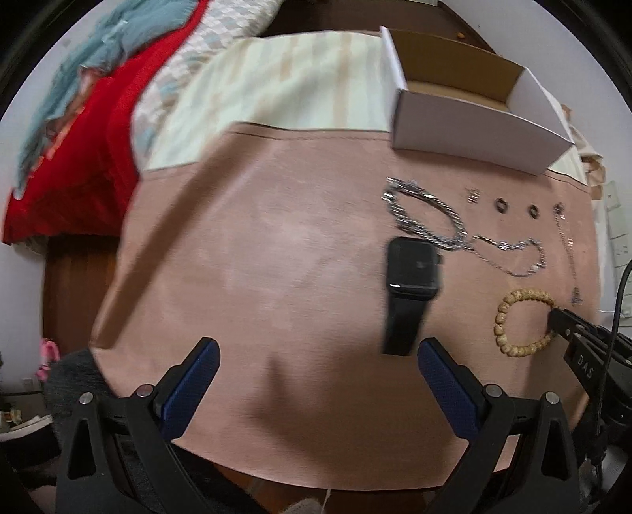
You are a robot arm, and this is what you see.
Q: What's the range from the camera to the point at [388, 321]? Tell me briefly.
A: From the lens, the point at [388, 321] is about 13.8 centimeters away.
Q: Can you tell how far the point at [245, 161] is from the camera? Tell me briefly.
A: The distance between the lens and the point at [245, 161] is 19.8 centimeters.
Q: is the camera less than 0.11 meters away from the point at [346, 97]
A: No.
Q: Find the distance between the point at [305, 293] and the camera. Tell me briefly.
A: The point at [305, 293] is at a depth of 17.9 centimeters.
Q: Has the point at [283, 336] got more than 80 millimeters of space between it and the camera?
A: Yes.
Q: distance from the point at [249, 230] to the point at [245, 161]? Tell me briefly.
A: The Euclidean distance from the point at [249, 230] to the point at [245, 161] measures 6.7 centimeters.
